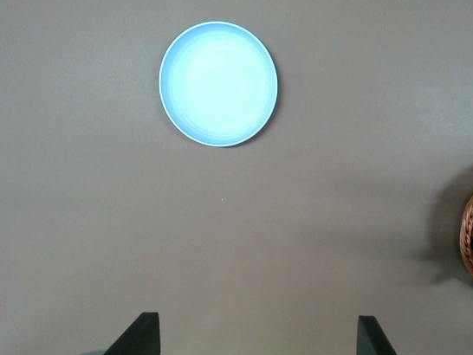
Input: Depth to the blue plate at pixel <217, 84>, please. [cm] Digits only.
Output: 56.8
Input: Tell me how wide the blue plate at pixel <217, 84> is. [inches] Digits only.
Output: 7.8
